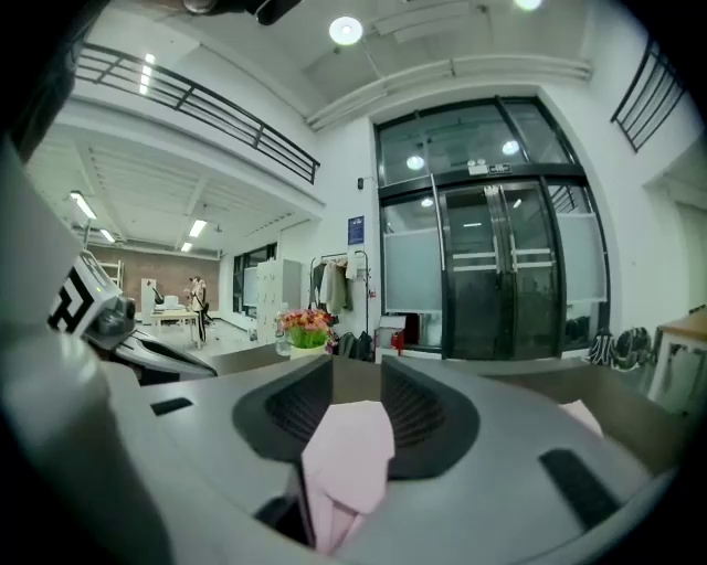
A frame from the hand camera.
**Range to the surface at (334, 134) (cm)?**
around 299.1 centimeters

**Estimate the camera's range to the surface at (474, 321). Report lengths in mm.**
around 1880 millimeters

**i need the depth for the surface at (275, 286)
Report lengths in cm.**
around 283.6 centimeters

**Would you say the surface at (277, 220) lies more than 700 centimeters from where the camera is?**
no

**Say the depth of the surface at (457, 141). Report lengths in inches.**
around 81.6 inches

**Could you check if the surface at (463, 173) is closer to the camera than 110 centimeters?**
no

